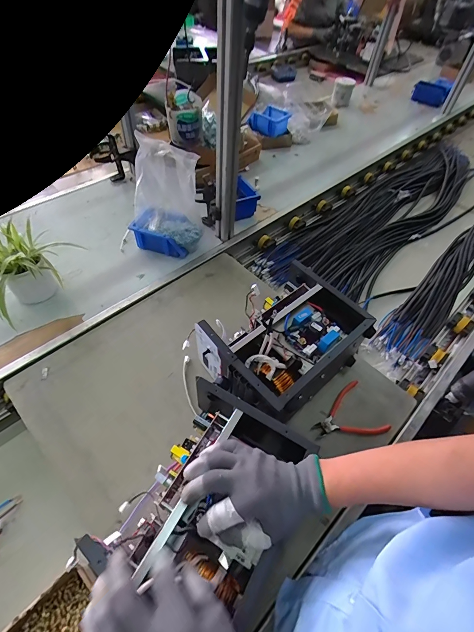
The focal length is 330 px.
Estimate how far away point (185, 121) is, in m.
0.558
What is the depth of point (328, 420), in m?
0.633
